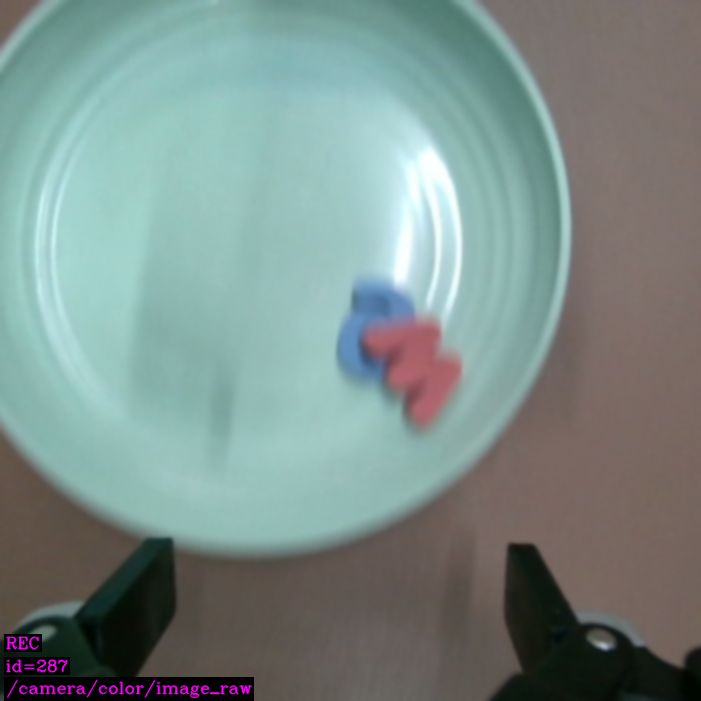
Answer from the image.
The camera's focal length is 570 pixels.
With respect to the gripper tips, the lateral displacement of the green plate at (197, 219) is 53 millimeters left.
